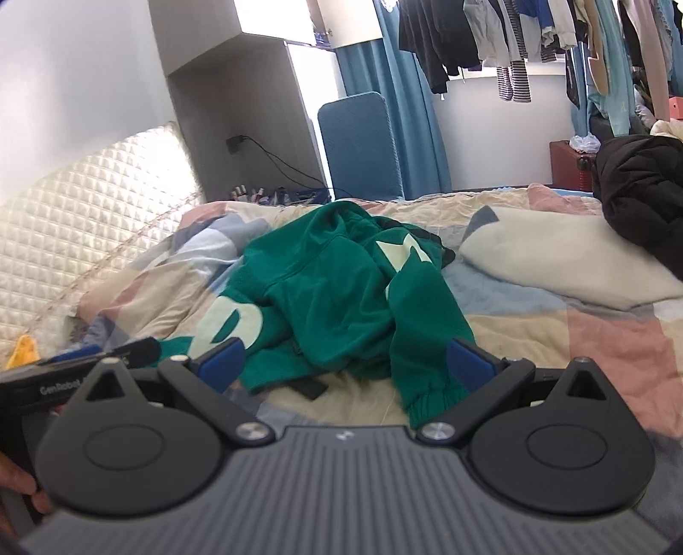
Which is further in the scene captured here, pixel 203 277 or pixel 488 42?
pixel 488 42

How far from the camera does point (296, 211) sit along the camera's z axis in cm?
113.6

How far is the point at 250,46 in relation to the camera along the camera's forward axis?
1245 mm

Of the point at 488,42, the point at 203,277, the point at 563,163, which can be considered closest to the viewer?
the point at 203,277

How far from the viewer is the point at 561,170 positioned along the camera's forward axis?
1.890 meters

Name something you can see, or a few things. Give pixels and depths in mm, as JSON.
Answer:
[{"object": "bed", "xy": [555, 333], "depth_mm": 387}]

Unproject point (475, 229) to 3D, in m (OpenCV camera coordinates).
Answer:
(0.282, -0.084, 0.652)

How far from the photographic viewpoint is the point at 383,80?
6.894 ft

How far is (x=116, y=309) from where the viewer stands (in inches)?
26.15

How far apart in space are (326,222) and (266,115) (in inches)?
48.39

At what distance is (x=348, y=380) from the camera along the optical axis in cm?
45.6

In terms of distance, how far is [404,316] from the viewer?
0.398 metres

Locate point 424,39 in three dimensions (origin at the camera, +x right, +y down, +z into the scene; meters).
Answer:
(0.364, -1.072, 1.173)

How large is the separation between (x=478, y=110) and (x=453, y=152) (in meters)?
0.417

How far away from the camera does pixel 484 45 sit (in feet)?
4.199

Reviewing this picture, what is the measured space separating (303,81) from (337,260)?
138.3 centimetres

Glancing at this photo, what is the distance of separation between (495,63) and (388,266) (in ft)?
5.265

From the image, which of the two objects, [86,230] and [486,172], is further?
[486,172]
